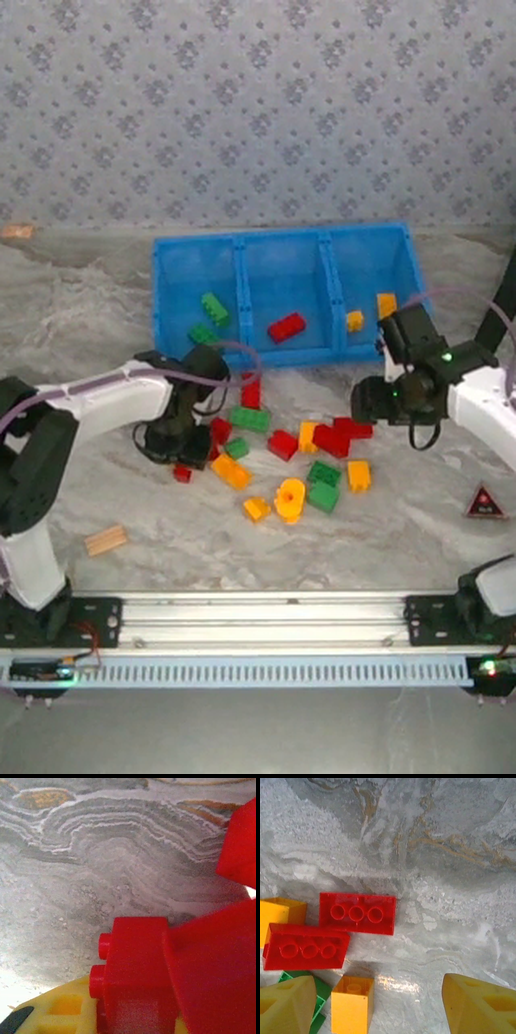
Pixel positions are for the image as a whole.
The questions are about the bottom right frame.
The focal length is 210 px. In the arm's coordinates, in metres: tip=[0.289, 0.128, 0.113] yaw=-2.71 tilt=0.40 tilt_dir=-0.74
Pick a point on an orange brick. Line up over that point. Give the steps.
Orange brick: at (277, 919)
Spot straight below the gripper: (396, 936)
Gap right in the image ≈ -0.095 m
Gap up in the image ≈ 0.020 m
Image right, in the arm's axes = (cos(yaw), sin(yaw)) = (cos(-2.71), sin(-2.71)) = (-0.908, -0.418)
Image up, in the arm's axes = (-sin(yaw), cos(yaw)) = (0.418, -0.908)
Move = gap right × image right + gap up × image up = -0.095 × (-0.908, -0.418) + 0.020 × (0.418, -0.908) = (0.095, 0.022) m
Goal = tip + move = (0.289, 0.128) + (0.095, 0.022) = (0.384, 0.150) m
Distance to move = √(0.095² + 0.022²) = 0.098 m
Lined up before the move (within 0.02 m)? 0.098 ≥ 0.02, so no
